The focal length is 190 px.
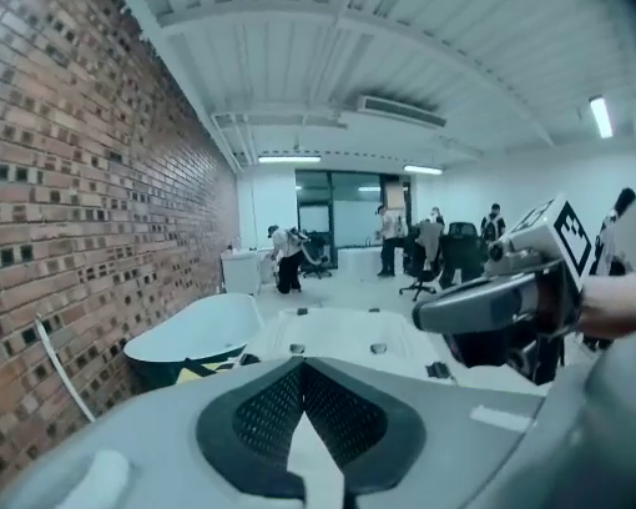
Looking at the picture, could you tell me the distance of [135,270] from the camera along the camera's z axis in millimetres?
724

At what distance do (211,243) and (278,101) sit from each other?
203.1 centimetres

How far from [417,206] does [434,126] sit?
292.1 centimetres

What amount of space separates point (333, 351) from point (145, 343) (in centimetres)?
96.1

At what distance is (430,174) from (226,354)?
5.499 metres

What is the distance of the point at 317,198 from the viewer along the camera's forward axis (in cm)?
433.3

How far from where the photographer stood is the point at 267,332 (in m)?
0.382

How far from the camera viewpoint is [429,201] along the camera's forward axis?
175.63 inches

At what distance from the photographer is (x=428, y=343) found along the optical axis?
329 mm

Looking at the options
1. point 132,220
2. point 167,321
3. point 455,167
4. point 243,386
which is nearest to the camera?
point 243,386

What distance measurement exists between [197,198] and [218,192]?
84.7cm

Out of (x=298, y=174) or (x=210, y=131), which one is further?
(x=298, y=174)

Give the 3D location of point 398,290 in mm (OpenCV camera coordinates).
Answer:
(1328, 573, 2978)

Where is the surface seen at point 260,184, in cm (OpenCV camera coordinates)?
(-122.1, -152.9, 381.0)

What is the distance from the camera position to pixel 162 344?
76.1 cm

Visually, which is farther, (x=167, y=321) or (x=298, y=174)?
(x=298, y=174)

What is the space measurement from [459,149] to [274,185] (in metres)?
3.975

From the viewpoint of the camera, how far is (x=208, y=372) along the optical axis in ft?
1.040

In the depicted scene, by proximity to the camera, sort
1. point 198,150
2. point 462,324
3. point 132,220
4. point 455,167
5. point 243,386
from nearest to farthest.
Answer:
point 243,386, point 462,324, point 132,220, point 198,150, point 455,167

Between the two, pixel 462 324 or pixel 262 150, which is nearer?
pixel 462 324

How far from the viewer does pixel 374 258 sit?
3757 millimetres

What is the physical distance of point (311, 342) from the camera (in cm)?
34.7

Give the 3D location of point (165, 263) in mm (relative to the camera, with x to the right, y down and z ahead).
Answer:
(-1015, 52, 1027)
